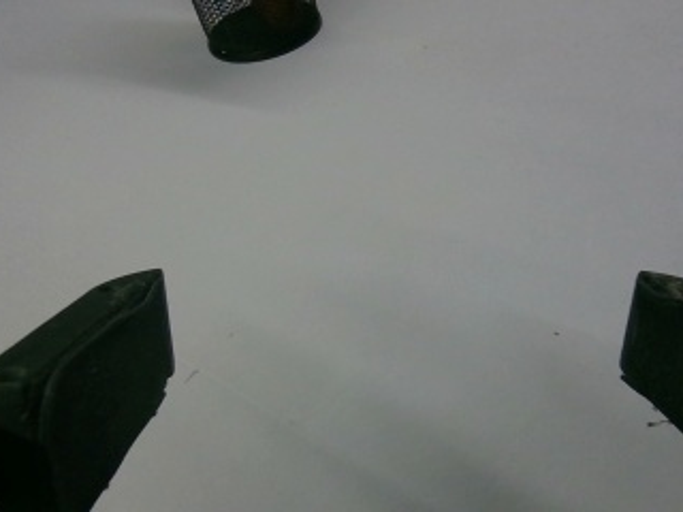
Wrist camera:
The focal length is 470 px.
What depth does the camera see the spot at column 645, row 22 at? 10.1in
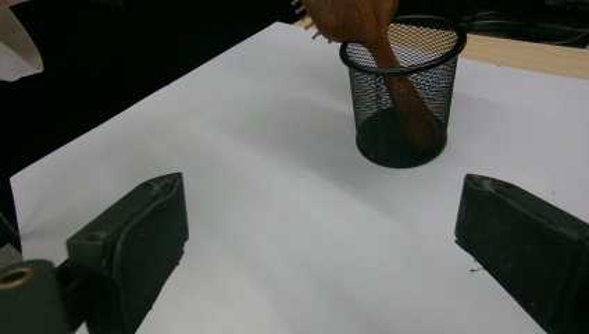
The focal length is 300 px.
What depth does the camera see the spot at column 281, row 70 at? 17.8in
